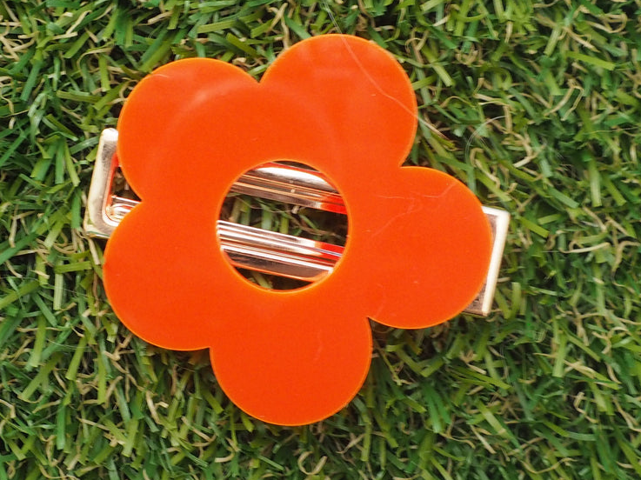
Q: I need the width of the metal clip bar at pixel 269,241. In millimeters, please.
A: about 16 mm
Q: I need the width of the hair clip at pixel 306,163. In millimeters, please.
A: about 59 mm
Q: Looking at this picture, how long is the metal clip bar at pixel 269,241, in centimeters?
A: about 6.2 cm
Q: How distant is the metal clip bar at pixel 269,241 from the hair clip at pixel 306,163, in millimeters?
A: about 13 mm
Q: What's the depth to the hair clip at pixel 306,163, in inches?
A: about 5.9 in
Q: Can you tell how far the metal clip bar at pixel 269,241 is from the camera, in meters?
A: about 0.154 m
